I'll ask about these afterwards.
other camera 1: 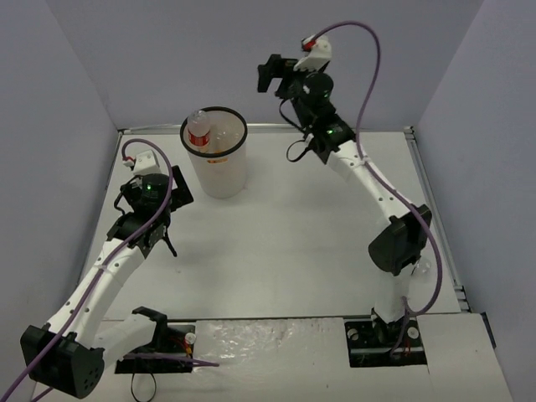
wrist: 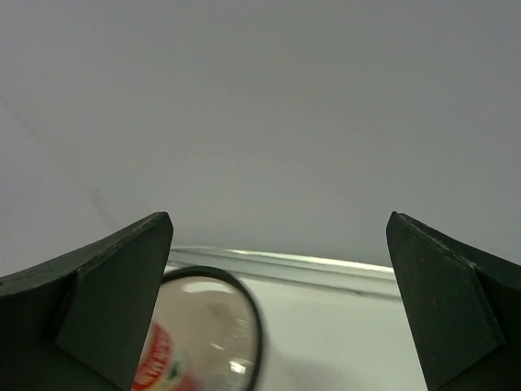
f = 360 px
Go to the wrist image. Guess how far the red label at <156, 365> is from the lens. 14.0 inches.
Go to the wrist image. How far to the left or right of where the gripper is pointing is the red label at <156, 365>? 4.7 inches left.
